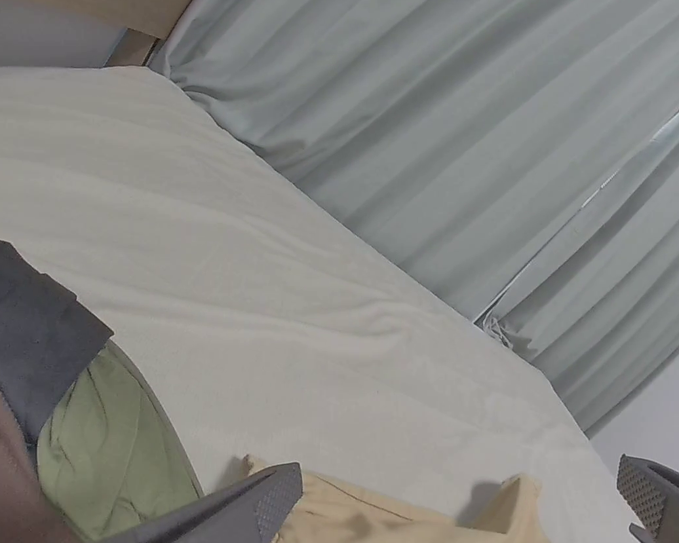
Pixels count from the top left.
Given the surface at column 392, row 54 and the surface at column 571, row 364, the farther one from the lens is the surface at column 571, row 364.
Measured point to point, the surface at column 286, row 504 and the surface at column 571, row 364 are 1.838 m apart.
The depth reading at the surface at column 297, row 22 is 0.873 m.
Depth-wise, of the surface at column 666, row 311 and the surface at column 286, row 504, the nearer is the surface at column 286, row 504.
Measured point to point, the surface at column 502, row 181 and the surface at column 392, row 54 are 0.541 m apart.
